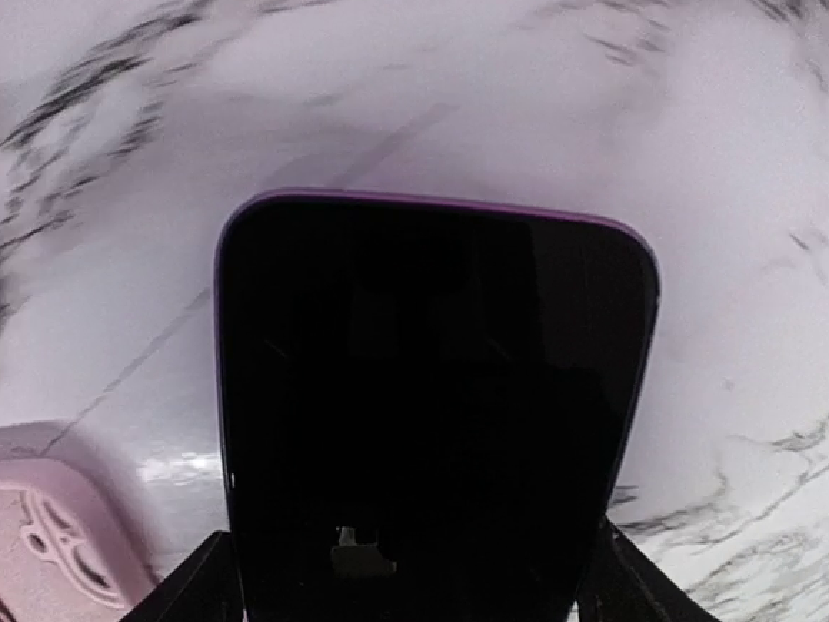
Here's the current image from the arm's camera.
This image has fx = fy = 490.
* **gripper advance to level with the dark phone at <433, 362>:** 0.6 centimeters
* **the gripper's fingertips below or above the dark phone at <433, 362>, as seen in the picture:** below
